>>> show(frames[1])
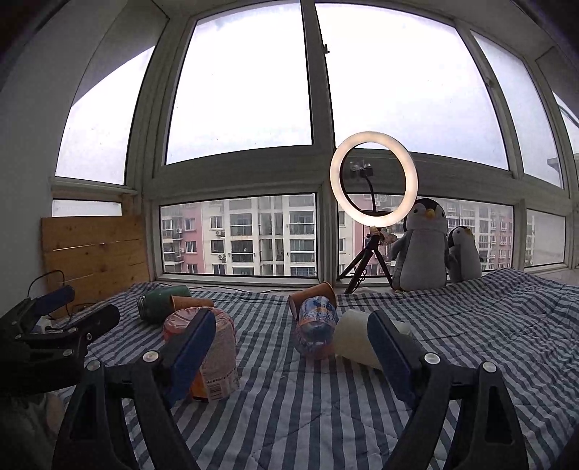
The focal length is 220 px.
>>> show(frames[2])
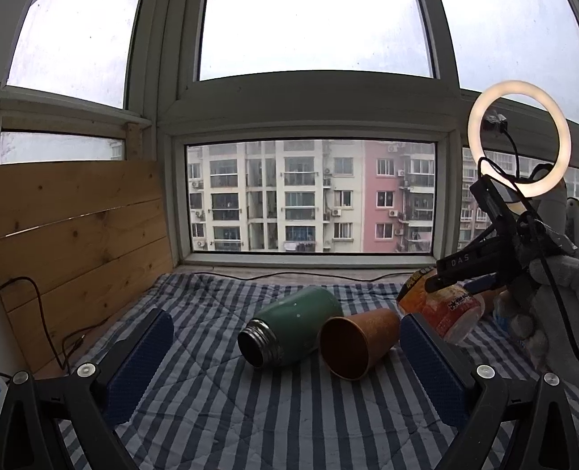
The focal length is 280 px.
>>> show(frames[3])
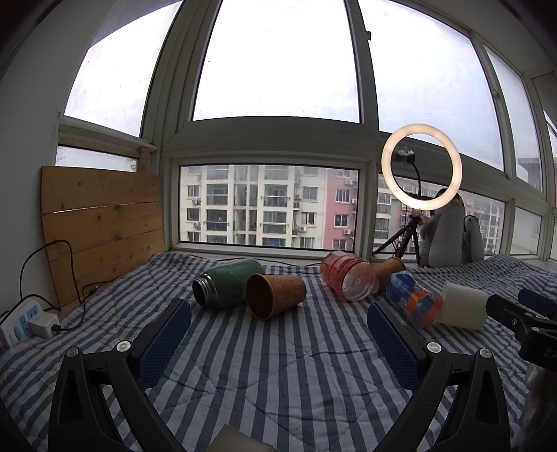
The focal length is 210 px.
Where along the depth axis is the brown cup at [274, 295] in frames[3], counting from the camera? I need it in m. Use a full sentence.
Relative to the camera, the brown cup at [274, 295] in frames[3] sits at a depth of 0.297 m.

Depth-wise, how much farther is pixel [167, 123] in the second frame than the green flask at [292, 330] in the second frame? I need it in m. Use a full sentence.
Pixel [167, 123] in the second frame sits deeper in the scene than the green flask at [292, 330] in the second frame, by 0.298 m.

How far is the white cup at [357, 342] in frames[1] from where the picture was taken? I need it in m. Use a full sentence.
From the lens, the white cup at [357, 342] in frames[1] is about 0.267 m away.

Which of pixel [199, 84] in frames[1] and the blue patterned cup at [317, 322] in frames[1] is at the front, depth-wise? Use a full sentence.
Looking at pixel [199, 84] in frames[1] and the blue patterned cup at [317, 322] in frames[1], what sits nearer the lens is the blue patterned cup at [317, 322] in frames[1].

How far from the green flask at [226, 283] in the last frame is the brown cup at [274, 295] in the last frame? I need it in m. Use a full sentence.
The direct distance between the brown cup at [274, 295] in the last frame and the green flask at [226, 283] in the last frame works out to 0.084 m.

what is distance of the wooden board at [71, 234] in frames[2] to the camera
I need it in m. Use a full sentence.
The distance between the lens and the wooden board at [71, 234] in frames[2] is 0.322 m.

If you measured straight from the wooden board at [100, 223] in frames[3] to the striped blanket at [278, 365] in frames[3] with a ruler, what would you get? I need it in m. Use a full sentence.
Measured in 3D, the distance from the wooden board at [100, 223] in frames[3] to the striped blanket at [278, 365] in frames[3] is 0.478 m.

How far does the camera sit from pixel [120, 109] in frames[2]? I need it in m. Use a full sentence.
The estimated depth of pixel [120, 109] in frames[2] from the camera is 0.461 m.

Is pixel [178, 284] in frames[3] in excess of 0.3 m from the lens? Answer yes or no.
Yes.

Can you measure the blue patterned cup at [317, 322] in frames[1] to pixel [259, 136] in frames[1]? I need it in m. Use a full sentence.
Going straight from the blue patterned cup at [317, 322] in frames[1] to pixel [259, 136] in frames[1] covers 0.642 m.

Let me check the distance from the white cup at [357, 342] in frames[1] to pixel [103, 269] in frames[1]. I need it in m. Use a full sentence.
A straight line from the white cup at [357, 342] in frames[1] to pixel [103, 269] in frames[1] would be 0.736 m long.

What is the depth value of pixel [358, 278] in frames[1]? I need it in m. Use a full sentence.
Pixel [358, 278] in frames[1] lies at roughly 0.580 m from the camera.

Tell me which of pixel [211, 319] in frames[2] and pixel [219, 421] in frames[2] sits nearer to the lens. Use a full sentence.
Between pixel [211, 319] in frames[2] and pixel [219, 421] in frames[2], the one that comes first in depth is pixel [219, 421] in frames[2].

